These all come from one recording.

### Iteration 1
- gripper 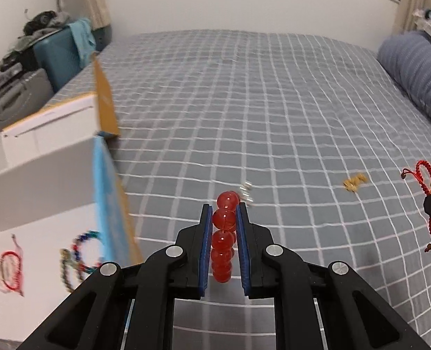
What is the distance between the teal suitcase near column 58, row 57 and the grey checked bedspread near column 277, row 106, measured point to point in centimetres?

around 93.6 centimeters

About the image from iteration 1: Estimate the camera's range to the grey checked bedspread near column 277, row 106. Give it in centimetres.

around 51.5 centimeters


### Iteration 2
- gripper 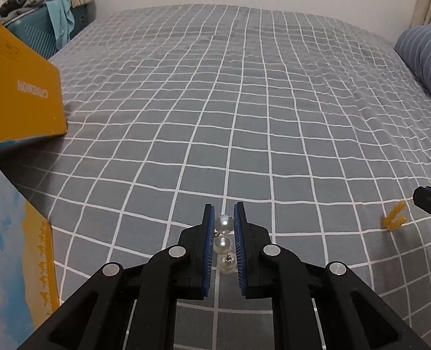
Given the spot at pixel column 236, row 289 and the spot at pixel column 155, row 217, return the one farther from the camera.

the spot at pixel column 155, row 217

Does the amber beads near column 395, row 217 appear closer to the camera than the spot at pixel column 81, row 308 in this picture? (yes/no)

no

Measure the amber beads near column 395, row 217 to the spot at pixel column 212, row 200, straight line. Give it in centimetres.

around 21.3 centimeters

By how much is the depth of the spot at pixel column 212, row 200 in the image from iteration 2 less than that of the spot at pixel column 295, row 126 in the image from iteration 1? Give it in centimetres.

23.3 centimeters

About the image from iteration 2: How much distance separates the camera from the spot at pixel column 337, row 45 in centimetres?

around 55.4 centimeters

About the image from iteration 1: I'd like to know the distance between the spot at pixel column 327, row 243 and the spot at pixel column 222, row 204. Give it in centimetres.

around 21.0 centimeters

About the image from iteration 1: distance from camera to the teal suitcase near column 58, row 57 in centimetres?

around 64.3 centimeters

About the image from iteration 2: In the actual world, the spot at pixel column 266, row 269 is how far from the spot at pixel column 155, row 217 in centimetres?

around 15.0 centimeters

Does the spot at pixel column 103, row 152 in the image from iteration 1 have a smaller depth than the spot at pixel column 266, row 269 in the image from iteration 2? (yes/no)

no

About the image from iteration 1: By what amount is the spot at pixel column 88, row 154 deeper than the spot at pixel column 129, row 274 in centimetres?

around 18.2 centimeters

